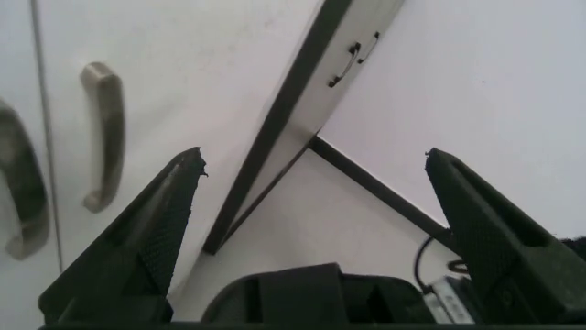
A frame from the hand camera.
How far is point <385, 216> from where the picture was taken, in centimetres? Close to 126.0 cm.
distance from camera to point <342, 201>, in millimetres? About 1178 mm.
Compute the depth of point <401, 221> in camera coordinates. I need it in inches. 51.4 in, roughly.
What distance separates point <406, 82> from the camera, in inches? About 41.6 in from the camera.
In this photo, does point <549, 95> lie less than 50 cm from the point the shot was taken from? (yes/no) No
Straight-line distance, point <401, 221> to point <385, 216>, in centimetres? That's roughly 10.3 cm.
